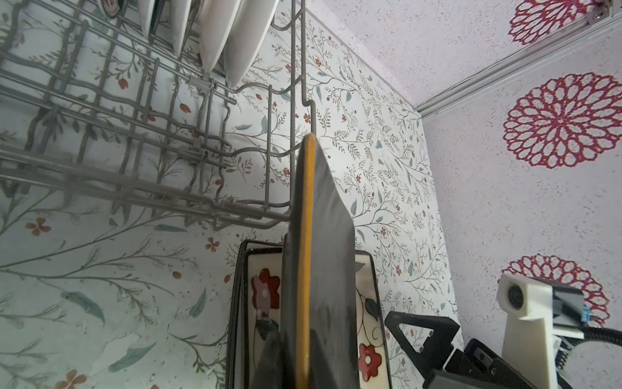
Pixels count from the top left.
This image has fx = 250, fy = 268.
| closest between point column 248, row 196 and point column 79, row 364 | point column 79, row 364 |
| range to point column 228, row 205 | 26.5 cm |
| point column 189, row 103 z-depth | 27.3 cm |
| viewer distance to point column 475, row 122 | 75.5 cm |
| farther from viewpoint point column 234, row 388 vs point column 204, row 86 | point column 204, row 86 |
